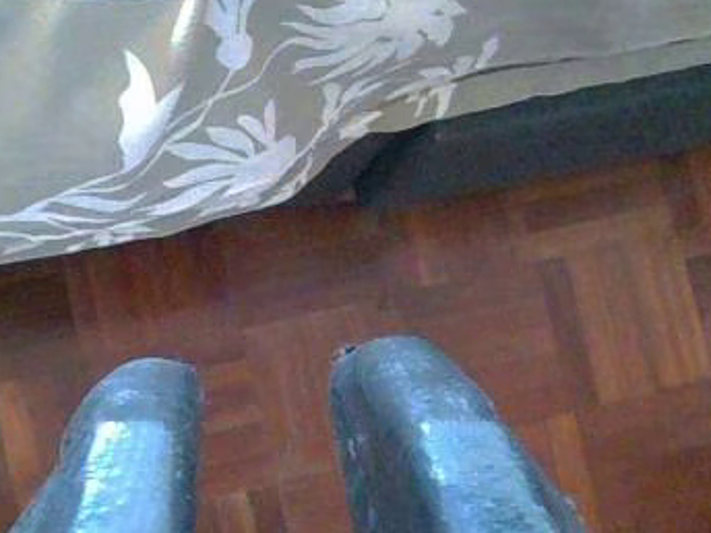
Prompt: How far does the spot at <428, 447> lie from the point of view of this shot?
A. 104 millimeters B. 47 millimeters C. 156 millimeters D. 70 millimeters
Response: D. 70 millimeters

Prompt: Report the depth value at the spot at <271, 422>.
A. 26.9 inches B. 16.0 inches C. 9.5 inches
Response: A. 26.9 inches

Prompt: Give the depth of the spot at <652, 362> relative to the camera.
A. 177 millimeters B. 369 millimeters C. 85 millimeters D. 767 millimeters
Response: D. 767 millimeters

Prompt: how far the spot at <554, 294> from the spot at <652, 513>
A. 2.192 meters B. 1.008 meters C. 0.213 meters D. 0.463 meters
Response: C. 0.213 meters

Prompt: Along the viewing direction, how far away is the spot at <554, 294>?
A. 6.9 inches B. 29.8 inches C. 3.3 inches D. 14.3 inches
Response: B. 29.8 inches

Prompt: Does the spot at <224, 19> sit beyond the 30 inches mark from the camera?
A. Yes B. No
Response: B. No

